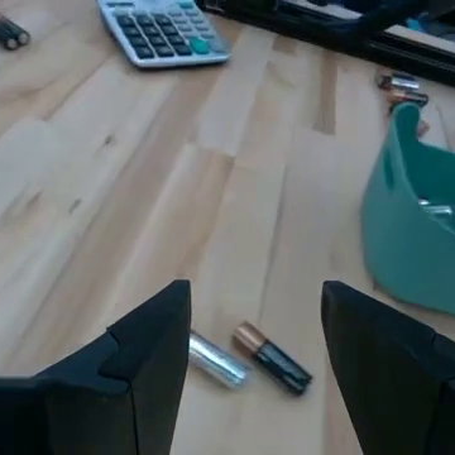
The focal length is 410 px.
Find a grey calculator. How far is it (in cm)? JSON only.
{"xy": [167, 36], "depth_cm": 44.6}
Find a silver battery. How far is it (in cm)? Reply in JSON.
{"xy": [209, 355], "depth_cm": 22.0}
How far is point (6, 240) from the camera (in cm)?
25.4
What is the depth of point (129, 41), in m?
0.42
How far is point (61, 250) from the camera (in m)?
0.26
